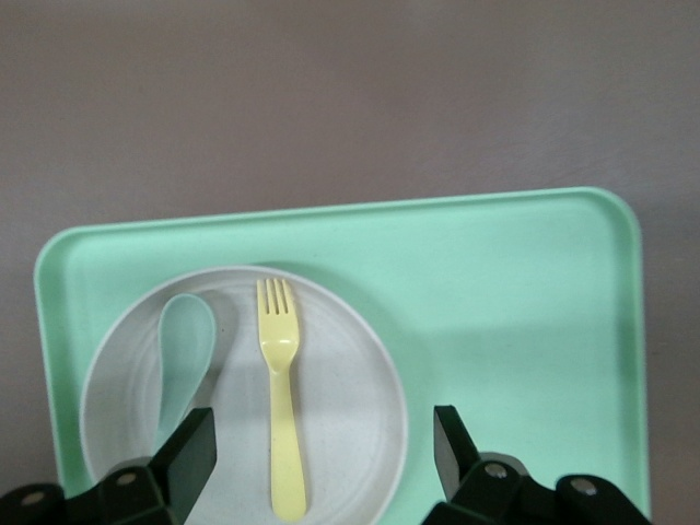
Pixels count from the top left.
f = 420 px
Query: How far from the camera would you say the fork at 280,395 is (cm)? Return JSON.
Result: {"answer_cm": 27.1}
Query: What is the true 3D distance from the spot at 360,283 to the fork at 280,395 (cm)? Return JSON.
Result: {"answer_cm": 8.8}
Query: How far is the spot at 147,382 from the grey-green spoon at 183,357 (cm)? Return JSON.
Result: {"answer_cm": 3.0}
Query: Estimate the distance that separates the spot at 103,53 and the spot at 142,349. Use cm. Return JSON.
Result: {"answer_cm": 19.5}
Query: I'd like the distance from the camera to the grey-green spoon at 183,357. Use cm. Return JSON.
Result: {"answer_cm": 27.3}
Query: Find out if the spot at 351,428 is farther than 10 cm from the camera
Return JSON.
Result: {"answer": true}
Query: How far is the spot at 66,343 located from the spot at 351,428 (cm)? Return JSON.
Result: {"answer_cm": 19.7}
